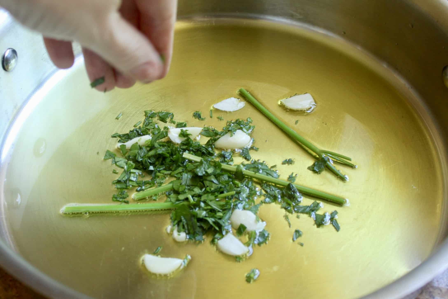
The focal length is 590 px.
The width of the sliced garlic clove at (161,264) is 9 millimeters.
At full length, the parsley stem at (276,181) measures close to 101 millimeters.
